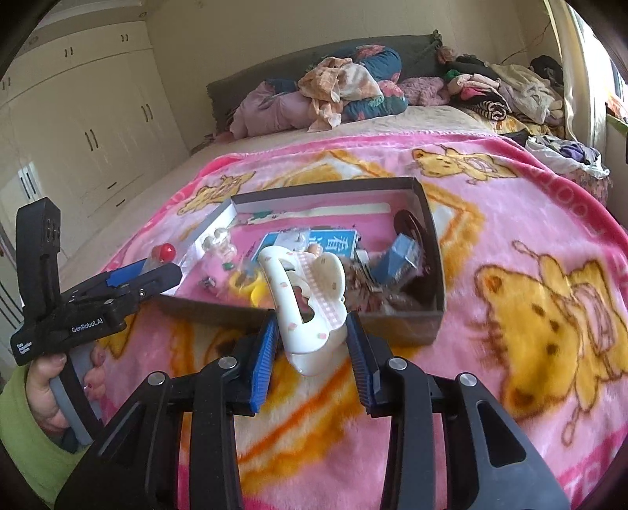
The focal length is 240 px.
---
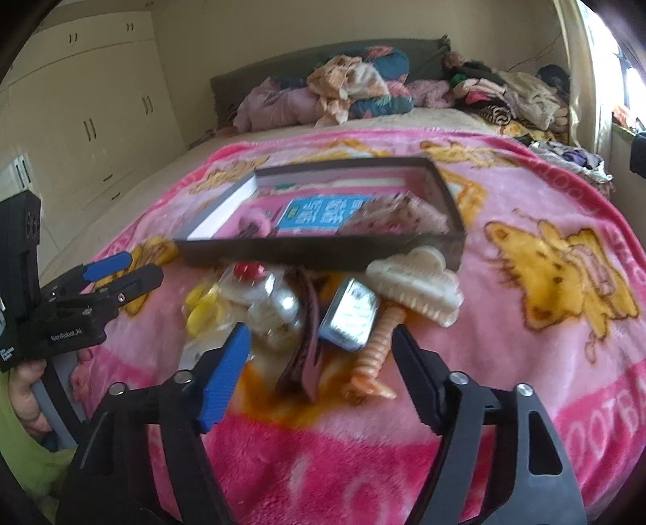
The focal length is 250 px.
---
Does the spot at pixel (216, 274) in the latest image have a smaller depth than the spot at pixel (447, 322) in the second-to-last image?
No.
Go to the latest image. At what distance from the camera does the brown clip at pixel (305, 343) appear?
15.1 cm.
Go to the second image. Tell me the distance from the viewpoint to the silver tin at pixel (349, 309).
16.4 cm.
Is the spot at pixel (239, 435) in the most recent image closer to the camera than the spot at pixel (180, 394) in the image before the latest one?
No.
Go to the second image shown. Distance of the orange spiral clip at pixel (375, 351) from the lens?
15.3 cm.
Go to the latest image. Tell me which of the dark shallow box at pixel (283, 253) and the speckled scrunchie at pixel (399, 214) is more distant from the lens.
The dark shallow box.
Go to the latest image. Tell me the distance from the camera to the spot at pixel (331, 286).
21.0 cm.
